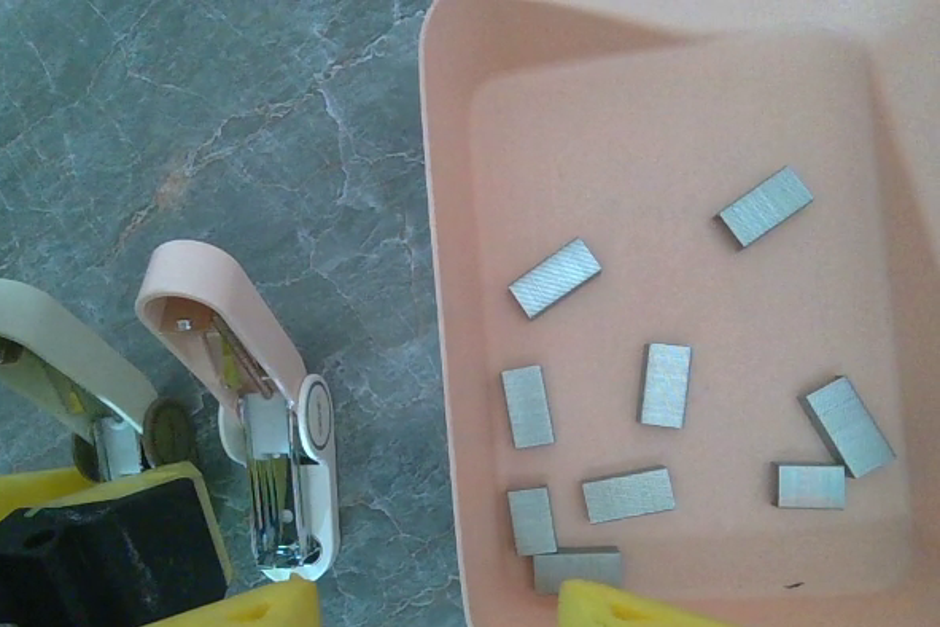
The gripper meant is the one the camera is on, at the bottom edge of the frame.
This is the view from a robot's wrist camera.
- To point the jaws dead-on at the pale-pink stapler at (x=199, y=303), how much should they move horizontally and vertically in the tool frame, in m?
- Left: 0.057 metres, up: 0.024 metres
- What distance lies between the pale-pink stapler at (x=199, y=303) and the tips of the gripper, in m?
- 0.094 metres
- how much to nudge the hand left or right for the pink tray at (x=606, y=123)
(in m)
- Right: 0.051 metres
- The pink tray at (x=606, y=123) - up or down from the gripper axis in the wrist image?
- Up
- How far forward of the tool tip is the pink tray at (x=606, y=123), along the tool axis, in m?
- 0.134 metres
